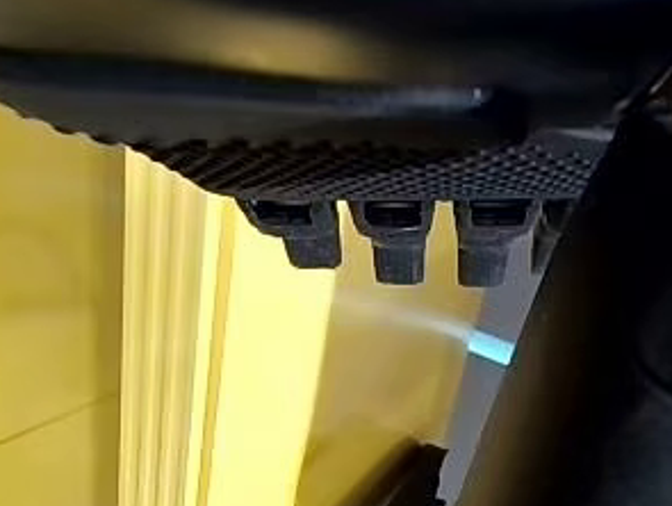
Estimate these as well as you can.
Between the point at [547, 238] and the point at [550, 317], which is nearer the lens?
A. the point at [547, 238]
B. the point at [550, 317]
B

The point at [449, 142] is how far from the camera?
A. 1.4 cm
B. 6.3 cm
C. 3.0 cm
B

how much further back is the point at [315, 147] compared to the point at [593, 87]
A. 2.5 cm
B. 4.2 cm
A

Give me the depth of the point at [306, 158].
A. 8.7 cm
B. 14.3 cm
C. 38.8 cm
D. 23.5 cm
A

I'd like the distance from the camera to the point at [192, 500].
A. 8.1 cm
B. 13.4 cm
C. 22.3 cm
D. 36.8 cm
D

